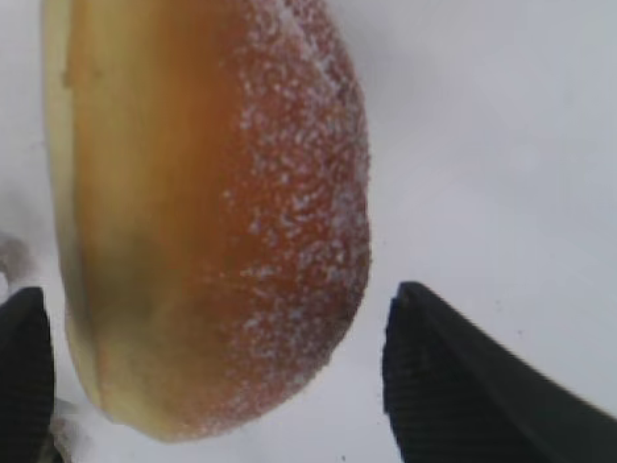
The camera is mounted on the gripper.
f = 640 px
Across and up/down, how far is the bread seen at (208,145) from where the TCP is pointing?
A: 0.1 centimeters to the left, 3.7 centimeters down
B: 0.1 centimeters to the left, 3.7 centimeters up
B
